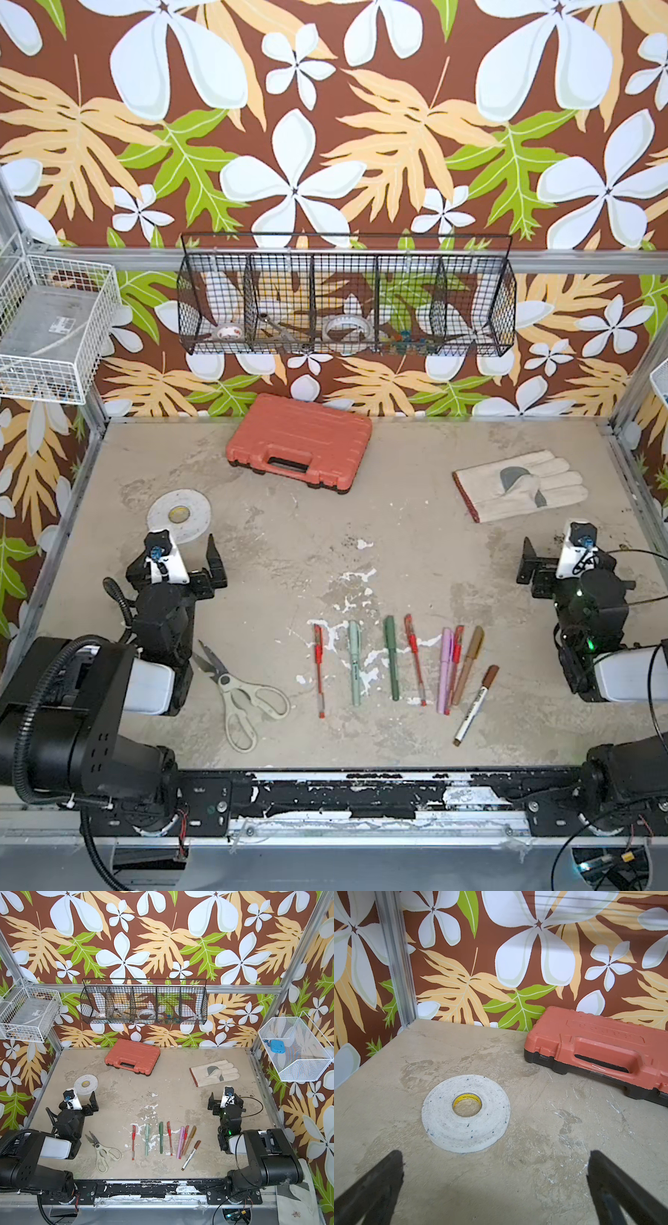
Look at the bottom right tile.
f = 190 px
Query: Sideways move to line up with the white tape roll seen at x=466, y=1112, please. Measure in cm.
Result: Left by 3.8 cm.
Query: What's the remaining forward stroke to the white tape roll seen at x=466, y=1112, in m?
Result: 0.140 m.
